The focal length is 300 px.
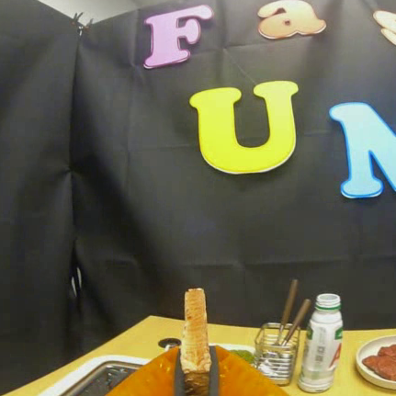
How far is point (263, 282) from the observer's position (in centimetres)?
77.3

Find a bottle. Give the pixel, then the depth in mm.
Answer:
(322,343), 376 mm

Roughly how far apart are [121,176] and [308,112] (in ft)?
1.997

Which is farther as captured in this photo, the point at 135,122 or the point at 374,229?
the point at 135,122

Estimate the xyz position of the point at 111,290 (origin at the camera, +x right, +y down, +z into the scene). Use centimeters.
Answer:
(-28.9, 34.9, 92.8)

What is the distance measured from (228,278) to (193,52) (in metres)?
0.855

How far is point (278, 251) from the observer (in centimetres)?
77.1

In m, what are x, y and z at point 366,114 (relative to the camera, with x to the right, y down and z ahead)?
(0.466, -0.281, 0.721)

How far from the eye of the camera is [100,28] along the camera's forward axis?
1093 millimetres

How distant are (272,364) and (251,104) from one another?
30.47 inches

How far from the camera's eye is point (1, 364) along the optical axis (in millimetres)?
623

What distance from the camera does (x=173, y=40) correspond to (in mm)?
963

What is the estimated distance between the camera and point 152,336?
0.656 metres

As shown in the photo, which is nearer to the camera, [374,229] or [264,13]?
[374,229]

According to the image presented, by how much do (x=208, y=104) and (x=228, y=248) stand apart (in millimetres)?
502

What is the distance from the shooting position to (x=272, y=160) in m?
0.810

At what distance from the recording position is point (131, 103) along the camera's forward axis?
976 mm

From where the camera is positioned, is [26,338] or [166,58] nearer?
[26,338]
